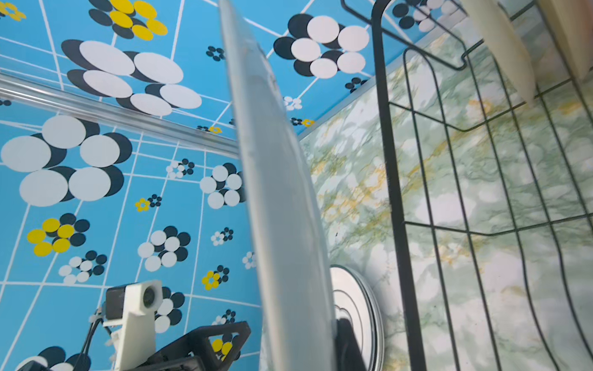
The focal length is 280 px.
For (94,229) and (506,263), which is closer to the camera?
(506,263)

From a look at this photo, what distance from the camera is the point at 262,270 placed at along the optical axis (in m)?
0.067

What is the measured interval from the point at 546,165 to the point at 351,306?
0.970 ft

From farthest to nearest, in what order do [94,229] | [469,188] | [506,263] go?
[94,229] → [469,188] → [506,263]

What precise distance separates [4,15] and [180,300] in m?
0.614

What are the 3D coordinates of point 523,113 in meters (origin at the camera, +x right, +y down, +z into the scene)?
(0.247, -0.073, 0.292)

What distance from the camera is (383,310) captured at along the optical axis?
398 millimetres

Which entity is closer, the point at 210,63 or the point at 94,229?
the point at 210,63

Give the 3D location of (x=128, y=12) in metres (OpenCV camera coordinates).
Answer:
(-0.270, -0.261, 0.465)

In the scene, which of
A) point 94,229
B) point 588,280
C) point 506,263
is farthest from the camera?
point 94,229

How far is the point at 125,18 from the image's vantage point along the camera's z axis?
0.477m

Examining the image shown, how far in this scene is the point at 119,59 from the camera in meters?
0.568

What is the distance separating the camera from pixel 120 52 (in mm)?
548

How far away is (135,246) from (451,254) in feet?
2.251

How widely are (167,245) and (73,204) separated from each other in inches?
8.54

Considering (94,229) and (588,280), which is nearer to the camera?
(588,280)

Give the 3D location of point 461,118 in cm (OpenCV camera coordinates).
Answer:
(21.4, -8.1, 35.3)

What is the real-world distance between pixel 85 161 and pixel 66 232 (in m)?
0.153

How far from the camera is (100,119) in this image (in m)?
0.717

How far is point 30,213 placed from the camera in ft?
2.073

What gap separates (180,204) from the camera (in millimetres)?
779

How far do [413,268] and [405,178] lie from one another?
12.0cm

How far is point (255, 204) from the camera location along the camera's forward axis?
0.070 m
